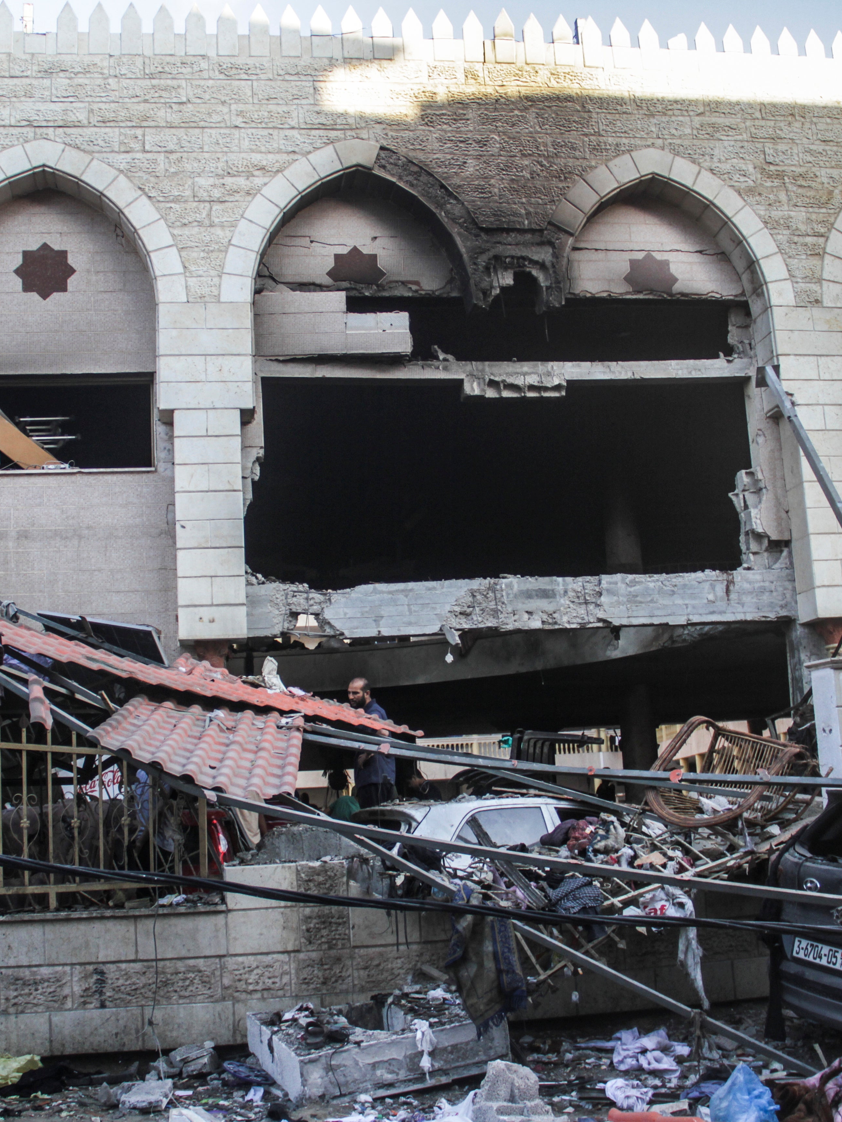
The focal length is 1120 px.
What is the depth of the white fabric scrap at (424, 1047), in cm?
614.8
